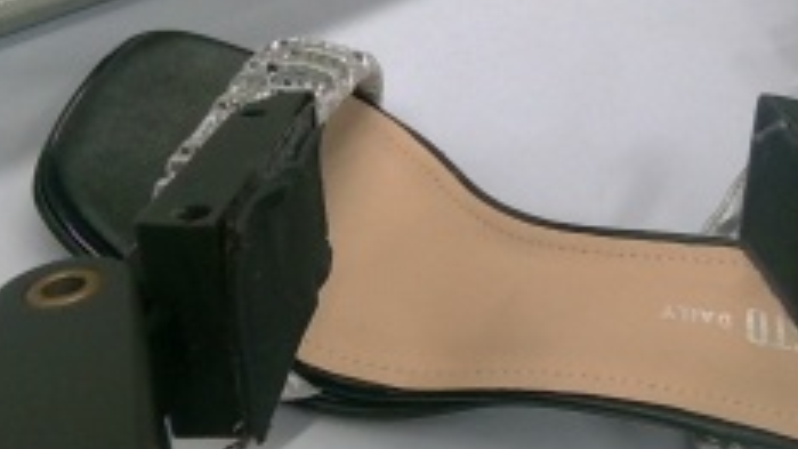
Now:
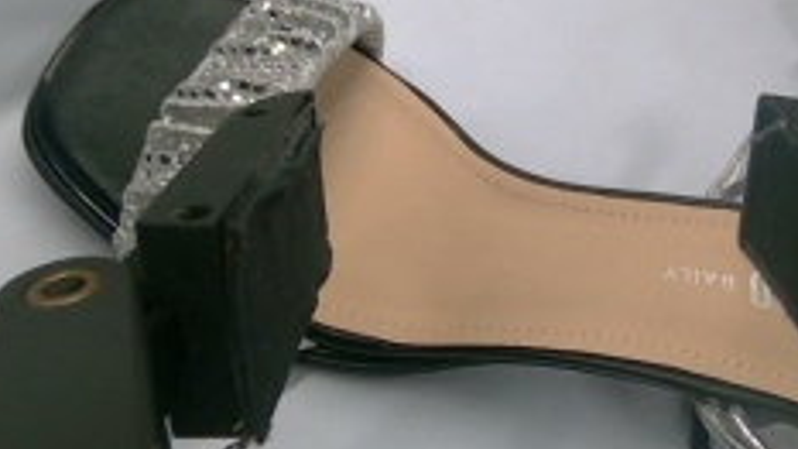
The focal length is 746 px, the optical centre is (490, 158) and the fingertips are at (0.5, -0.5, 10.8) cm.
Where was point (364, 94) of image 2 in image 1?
[365, 139]
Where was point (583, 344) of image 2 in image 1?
[584, 386]
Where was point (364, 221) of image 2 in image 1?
[366, 264]
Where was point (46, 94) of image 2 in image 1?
[55, 151]
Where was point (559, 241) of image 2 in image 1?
[557, 287]
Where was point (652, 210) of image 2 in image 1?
[649, 249]
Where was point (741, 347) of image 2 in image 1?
[740, 385]
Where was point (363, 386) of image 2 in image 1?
[367, 431]
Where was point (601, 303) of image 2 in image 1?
[599, 349]
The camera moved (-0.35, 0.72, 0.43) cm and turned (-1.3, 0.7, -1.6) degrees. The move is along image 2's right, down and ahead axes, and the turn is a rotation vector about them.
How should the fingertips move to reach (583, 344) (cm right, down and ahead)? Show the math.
Match in image 1: (584, 386)
Lens distortion: small
Corrected for the turn = (584, 386) rotated by (1.3, -0.7, 1.6) degrees = (568, 370)
Disparity in y = 370 − 344 = 26 px
Pixels from centre = 370 − 158 = 212 px
Depth = (focal length × move down − pixels from centre × move ahead) ÷ disparity = (746 × 0.72 − 212 × 0.43) ÷ 26 = (537.12 − 91.16) ÷ 26 = 445.96 ÷ 26 = 17.2 cm
Right of the camera = (x − centre x) × depth ÷ focal length = (583 − 490) × 17.2 ÷ 746 = 2.1 cm
Down from the camera = (y − centre y) × depth ÷ focal length = (344 − 158) × 17.2 ÷ 746 = 4.3 cm
From the fingertips = (right, down, depth) − fingertips = (2.1, 4.3, 17.2) − (0.5, -0.5, 10.8) = (1.6, 4.8, 6.4) cm
If I closed now, would that point be between the fingertips? no
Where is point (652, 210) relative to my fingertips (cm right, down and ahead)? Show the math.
Match in image 1: (649, 249)
Lens distortion: small
Corrected for the turn = (649, 249) rotated by (1.3, -0.7, 1.6) degrees = (637, 236)
Disparity in y = 236 − 210 = 26 px
Pixels from centre = 236 − 158 = 78 px
Depth = (focal length × move down − pixels from centre × move ahead) ÷ disparity = (746 × 0.72 − 78 × 0.43) ÷ 26 = (537.12 − 33.54) ÷ 26 = 503.58 ÷ 26 = 19.4 cm
Right of the camera = (x − centre x) × depth ÷ focal length = (652 − 490) × 19.4 ÷ 746 = 4.2 cm
Down from the camera = (y − centre y) × depth ÷ focal length = (210 − 158) × 19.4 ÷ 746 = 1.4 cm
From the fingertips = (right, down, depth) − fingertips = (4.2, 1.4, 19.4) − (0.5, -0.5, 10.8) = (3.7, 1.9, 8.6) cm
If I closed now, would that point be between the fingertips? no
